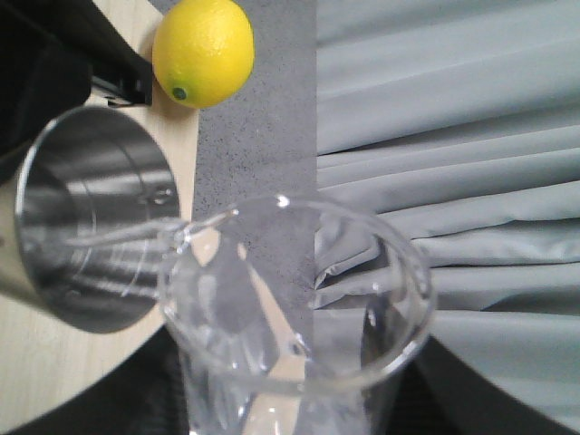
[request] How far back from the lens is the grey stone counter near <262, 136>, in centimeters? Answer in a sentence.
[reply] The camera sees the grey stone counter near <262, 136> at a depth of 50.1 cm.
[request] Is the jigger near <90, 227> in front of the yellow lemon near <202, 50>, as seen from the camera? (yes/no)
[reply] yes
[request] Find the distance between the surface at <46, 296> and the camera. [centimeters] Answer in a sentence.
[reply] The range from the camera to the surface at <46, 296> is 10.5 cm.
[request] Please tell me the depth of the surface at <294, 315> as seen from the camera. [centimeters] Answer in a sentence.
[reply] The z-distance from the camera to the surface at <294, 315> is 10.6 cm.
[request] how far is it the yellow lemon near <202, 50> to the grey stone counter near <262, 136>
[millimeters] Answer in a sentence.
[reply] Taking depth into account, the yellow lemon near <202, 50> and the grey stone counter near <262, 136> are 236 mm apart.
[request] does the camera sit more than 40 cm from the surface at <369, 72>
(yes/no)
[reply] yes
